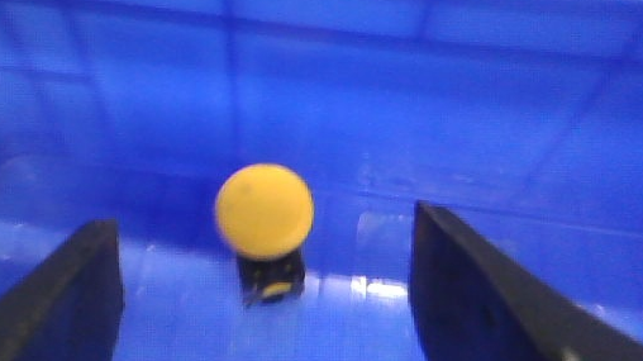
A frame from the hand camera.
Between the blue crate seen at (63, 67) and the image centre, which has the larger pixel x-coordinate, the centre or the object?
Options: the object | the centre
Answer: the centre
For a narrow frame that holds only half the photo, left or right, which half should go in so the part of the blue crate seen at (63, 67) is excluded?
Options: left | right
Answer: right
